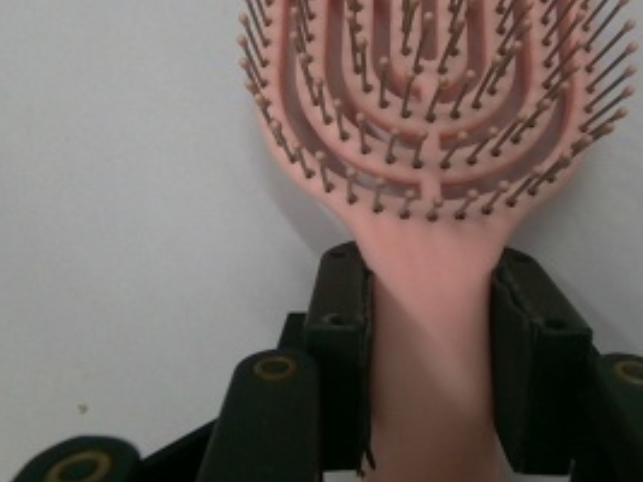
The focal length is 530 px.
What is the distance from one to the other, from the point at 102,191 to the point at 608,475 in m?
0.108

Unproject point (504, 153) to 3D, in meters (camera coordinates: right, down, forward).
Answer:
(0.029, -0.014, 0.081)

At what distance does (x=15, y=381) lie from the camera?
115mm

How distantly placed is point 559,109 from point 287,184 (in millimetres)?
56

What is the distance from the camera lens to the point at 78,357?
11.4 cm

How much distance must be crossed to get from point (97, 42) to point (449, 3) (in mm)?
81

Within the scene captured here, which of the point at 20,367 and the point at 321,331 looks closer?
the point at 321,331

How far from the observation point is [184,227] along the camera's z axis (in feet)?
0.378

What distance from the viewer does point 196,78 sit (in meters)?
0.119

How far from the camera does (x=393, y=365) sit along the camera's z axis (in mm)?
79

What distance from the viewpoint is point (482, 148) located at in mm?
81

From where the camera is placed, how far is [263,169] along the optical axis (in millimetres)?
115

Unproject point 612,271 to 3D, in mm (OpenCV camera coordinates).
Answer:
(61, 6, 104)

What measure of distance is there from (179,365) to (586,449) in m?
0.079

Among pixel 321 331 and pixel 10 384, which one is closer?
pixel 321 331

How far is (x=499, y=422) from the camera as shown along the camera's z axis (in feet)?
0.251

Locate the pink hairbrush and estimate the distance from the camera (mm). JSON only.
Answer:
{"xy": [439, 112], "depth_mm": 83}
